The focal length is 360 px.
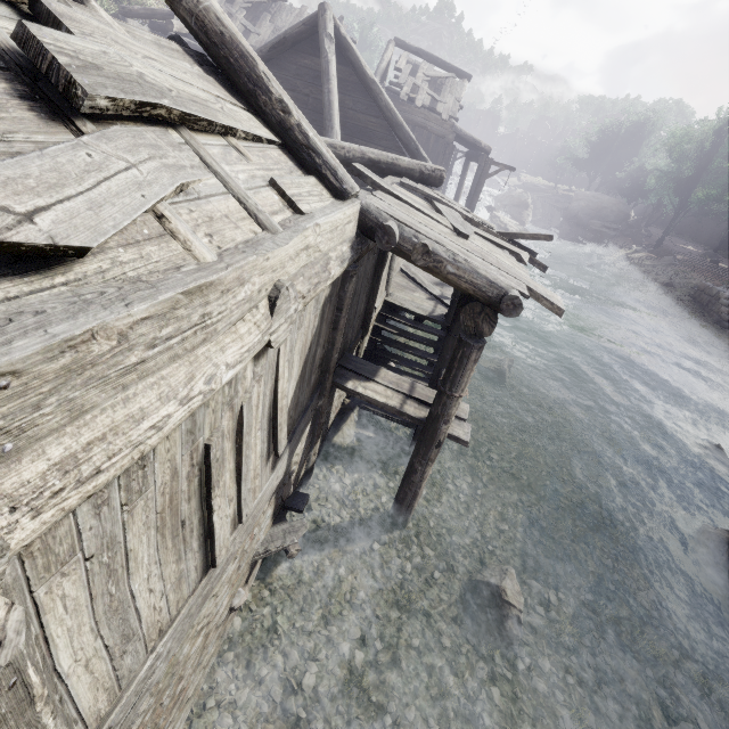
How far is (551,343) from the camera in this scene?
1745cm

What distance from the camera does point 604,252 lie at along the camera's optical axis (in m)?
35.7

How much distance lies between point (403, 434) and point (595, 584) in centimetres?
516

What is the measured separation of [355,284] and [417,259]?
56.2 inches

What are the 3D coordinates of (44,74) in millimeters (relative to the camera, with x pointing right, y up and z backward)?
(-1711, 1553, -1952)

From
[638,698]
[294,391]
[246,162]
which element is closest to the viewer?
[246,162]

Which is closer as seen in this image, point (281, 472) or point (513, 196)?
point (281, 472)

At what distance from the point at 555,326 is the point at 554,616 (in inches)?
611

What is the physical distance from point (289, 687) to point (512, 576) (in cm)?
424

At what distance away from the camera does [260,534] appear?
5.12 m

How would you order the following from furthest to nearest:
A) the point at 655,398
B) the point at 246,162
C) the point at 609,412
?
the point at 655,398, the point at 609,412, the point at 246,162

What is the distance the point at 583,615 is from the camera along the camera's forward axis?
715 cm

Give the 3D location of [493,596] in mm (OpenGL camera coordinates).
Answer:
(2341, -4198, -6602)

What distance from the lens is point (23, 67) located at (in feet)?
6.53

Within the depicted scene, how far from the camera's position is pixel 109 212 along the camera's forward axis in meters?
1.75

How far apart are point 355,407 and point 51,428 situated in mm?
7946

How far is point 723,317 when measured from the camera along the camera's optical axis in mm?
22281

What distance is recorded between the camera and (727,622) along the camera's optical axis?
24.7 ft

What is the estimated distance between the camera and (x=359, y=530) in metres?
7.20

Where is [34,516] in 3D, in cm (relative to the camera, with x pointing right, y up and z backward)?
(-124, -57, -137)

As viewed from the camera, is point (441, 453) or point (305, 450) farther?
point (441, 453)

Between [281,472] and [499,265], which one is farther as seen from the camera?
[499,265]

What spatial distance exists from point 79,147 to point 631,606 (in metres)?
10.9
